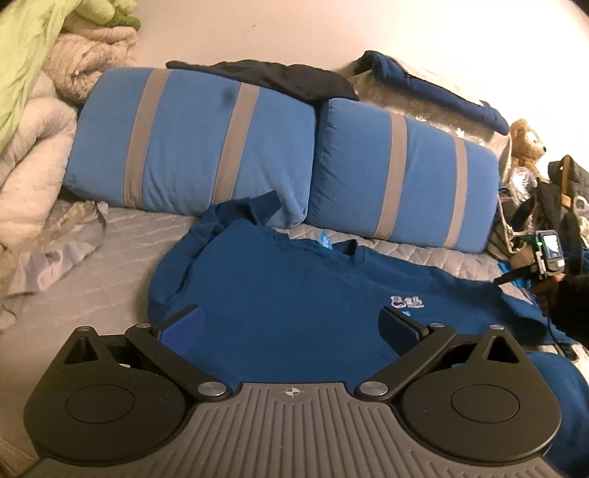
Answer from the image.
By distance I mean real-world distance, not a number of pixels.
How far off is the point at (145, 56) from the point at (120, 345)?

It comes to 1.016 meters.

How far off is the point at (474, 211) from the point at (222, 267)?

It comes to 0.674 meters.

How far off is the point at (198, 123) from the point at (292, 138)?

It comes to 0.203 meters.

Where along the depth axis is the point at (198, 123), counting from the camera?

It's roughly 0.500 meters from the lens.

Quick one: the point at (222, 267) nearer the lens than the point at (120, 345)?

no

